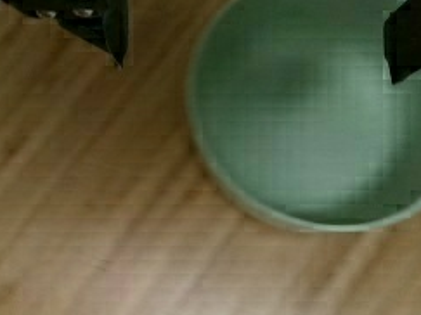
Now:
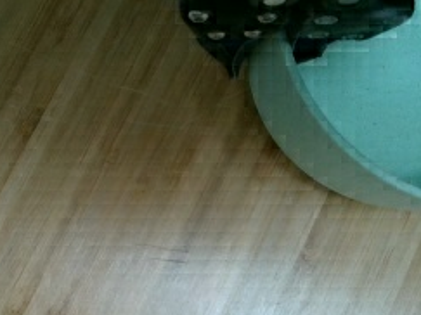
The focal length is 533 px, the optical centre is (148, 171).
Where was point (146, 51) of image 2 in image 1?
[110, 107]
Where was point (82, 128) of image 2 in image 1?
[52, 157]
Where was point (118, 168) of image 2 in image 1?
[73, 191]
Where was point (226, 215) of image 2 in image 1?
[144, 240]
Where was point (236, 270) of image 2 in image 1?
[143, 282]
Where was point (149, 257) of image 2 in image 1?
[82, 260]
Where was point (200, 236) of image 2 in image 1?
[122, 252]
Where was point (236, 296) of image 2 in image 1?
[139, 302]
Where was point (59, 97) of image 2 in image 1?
[40, 131]
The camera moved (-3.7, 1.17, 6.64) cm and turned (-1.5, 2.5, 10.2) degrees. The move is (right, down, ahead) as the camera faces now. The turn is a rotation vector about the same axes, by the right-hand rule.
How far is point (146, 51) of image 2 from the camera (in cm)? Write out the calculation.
In image 1: (110, 107)
Lens distortion: small
Corrected for the turn = (110, 107) rotated by (1.5, -2.5, -10.2) degrees = (74, 102)
Parallax in x = 74 - 146 = -72 px
Pixels from centre = 74 - 148 = -74 px
Depth = (focal length * move right - pixels from centre * move ahead) / parallax = (533 * (-3.7) - (-74) * 6.64) / (-72) = (-1972.1 - (-491.36)) / (-72) = -1480.74 / (-72) = 20.6 cm
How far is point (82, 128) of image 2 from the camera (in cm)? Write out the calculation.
In image 1: (52, 157)
Lens distortion: small
Corrected for the turn = (52, 157) rotated by (1.5, -2.5, -10.2) degrees = (26, 162)
Parallax in x = 26 - 82 = -56 px
Pixels from centre = 26 - 148 = -122 px
Depth = (focal length * move right - pixels from centre * move ahead) / parallax = (533 * (-3.7) - (-122) * 6.64) / (-56) = (-1972.1 - (-810.08)) / (-56) = -1162.02 / (-56) = 20.8 cm
